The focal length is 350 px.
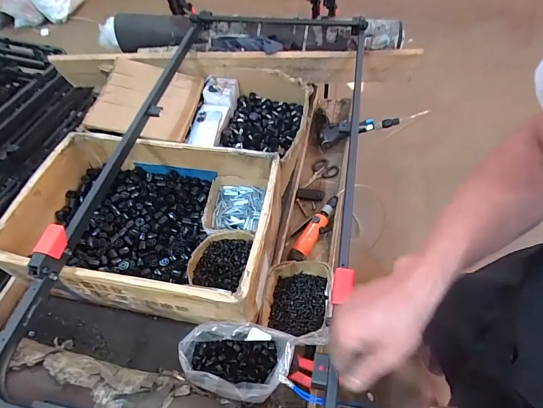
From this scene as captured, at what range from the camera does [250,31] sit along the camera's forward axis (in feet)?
3.443

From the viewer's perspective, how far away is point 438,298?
1.239ft

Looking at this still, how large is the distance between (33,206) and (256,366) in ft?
1.893

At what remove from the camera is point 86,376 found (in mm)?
501

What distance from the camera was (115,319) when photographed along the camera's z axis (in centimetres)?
76.1

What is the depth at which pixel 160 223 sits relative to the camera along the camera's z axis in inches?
32.38

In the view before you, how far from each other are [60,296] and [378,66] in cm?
99.5

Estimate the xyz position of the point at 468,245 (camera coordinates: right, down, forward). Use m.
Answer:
(0.216, 0.045, 0.394)

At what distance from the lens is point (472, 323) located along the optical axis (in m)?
0.654

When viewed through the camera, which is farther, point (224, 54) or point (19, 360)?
point (224, 54)

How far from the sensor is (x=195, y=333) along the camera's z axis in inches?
24.32

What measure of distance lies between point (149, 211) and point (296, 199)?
0.379 metres

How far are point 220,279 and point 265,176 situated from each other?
0.836 feet

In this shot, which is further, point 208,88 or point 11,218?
point 208,88

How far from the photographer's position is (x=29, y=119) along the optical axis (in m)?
1.845

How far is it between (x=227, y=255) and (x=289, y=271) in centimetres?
14.1

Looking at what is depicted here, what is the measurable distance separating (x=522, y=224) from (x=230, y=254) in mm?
518

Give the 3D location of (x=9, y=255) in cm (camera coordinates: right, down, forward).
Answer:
(-48.3, 9.5, 63.6)

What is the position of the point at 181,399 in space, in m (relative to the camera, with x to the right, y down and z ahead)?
(-0.130, 0.282, 0.506)

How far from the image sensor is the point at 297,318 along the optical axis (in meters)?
0.721

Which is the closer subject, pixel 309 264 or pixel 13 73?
pixel 309 264

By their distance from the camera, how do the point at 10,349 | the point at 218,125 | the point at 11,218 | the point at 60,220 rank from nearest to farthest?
1. the point at 10,349
2. the point at 11,218
3. the point at 60,220
4. the point at 218,125

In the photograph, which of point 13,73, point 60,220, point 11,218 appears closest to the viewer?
point 11,218
